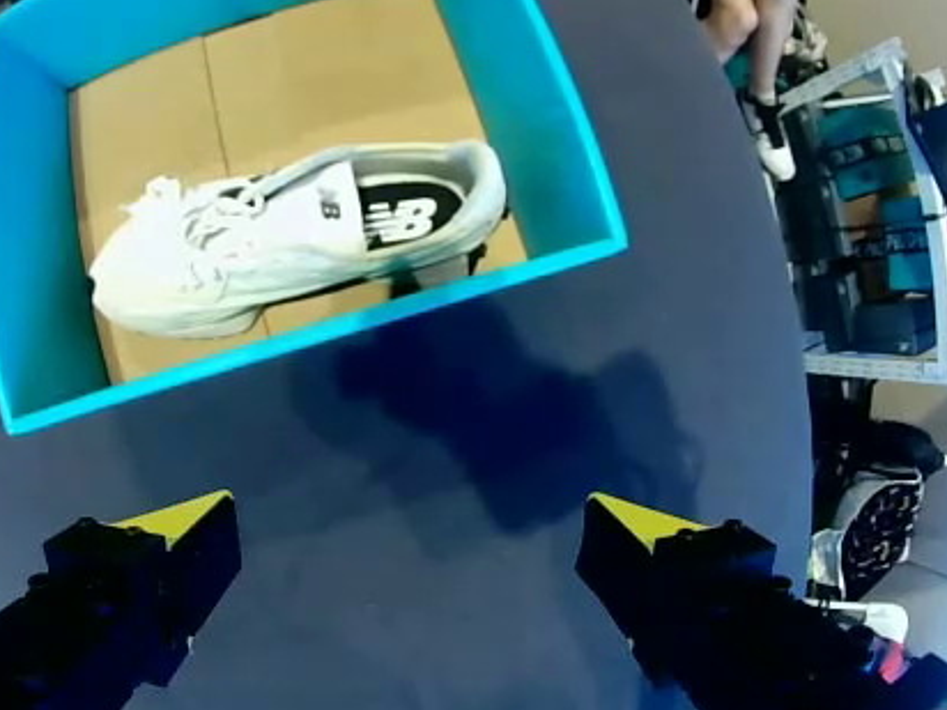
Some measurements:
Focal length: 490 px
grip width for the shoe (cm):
7.7
